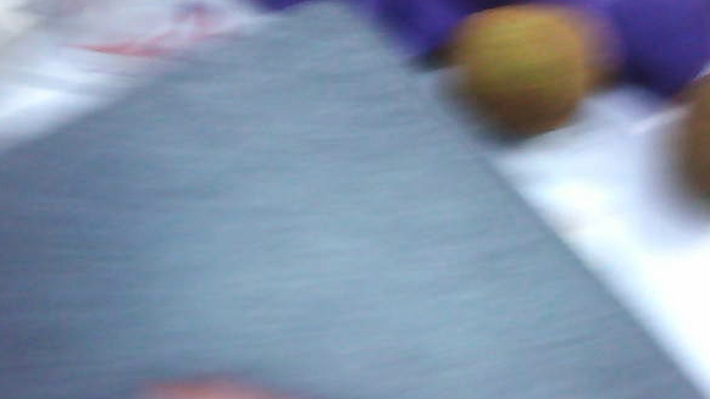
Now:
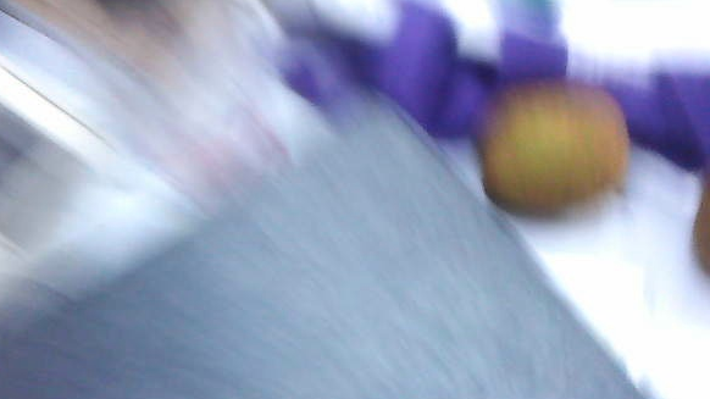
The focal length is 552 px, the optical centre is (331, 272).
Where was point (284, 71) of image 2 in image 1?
out of view
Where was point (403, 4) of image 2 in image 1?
out of view
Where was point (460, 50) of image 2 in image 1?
out of view
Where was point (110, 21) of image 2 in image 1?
out of view
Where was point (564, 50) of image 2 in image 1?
out of view
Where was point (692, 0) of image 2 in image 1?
out of view
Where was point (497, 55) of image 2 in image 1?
out of view
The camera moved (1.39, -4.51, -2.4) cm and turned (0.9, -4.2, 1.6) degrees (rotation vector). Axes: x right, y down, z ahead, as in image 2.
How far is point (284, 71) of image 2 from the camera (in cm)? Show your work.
Same point in image 1: out of view, so can't triangulate
Depth ≈ 32.5 cm
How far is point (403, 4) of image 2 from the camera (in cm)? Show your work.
Same point in image 1: out of view, so can't triangulate
Depth ≈ 28.3 cm
